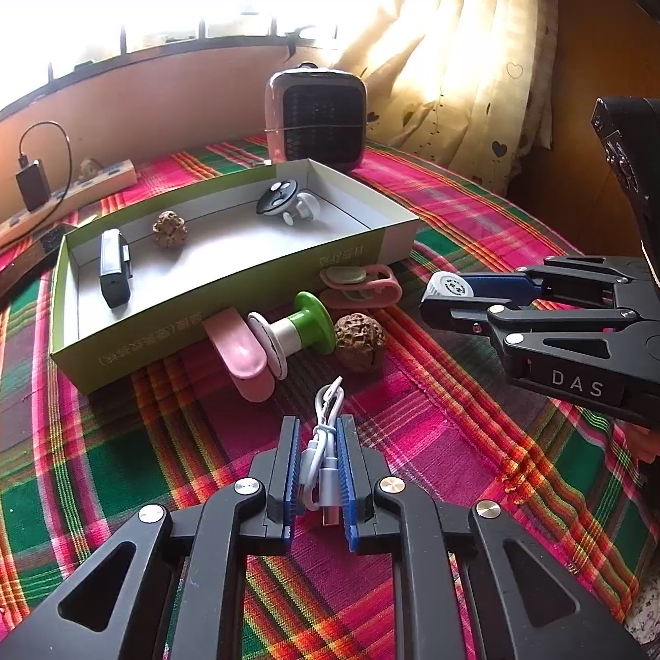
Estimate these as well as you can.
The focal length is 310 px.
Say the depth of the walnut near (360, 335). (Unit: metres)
0.142 metres.
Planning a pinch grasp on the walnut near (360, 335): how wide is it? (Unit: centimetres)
2.3 centimetres.
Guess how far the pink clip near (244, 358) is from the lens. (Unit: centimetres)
13.0 centimetres.
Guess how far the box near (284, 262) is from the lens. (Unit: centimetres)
15.8 centimetres.
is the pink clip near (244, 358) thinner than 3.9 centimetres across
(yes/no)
Yes.
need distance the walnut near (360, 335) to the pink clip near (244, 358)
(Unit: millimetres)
53 millimetres.
